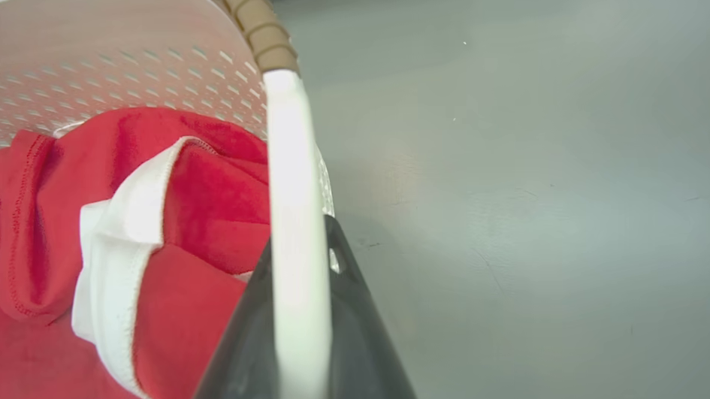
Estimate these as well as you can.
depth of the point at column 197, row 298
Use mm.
around 137 mm
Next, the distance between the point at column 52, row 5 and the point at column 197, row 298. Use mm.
around 122 mm
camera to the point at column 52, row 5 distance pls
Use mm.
around 129 mm
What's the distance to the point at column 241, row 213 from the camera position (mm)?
around 175 mm
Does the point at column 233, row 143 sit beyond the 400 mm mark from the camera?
no
